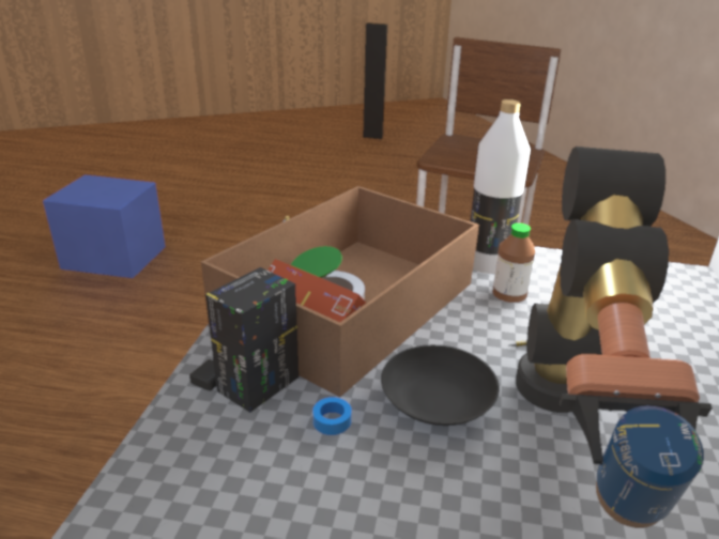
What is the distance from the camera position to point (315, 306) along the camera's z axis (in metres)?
0.877

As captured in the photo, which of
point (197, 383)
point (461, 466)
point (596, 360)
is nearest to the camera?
point (596, 360)

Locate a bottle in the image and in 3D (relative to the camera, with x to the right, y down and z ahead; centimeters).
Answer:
[499, 185], at (24.2, -14.6, 104.8)

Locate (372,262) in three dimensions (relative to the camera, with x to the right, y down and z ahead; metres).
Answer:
(0.026, -0.013, 1.158)

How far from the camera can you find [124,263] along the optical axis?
236.6 centimetres

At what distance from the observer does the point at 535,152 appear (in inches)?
95.22

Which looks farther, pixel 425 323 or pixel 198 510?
pixel 425 323

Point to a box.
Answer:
(254,337)

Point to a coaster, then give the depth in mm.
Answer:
[319,261], 1013 mm

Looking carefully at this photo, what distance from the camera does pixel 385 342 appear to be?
0.898 metres

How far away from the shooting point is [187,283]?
2.373 meters

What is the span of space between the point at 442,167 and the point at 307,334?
1.538 m

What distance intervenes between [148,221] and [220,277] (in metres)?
1.689

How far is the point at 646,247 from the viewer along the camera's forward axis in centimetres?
58.7

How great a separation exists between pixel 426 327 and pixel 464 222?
20.3 centimetres

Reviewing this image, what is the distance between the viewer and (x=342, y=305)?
2.827 feet

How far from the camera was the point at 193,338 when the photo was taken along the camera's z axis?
2.077 metres

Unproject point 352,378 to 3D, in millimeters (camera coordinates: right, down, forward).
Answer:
(-9, 150, 849)

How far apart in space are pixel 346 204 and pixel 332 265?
19.9 centimetres

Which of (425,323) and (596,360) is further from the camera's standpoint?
(425,323)
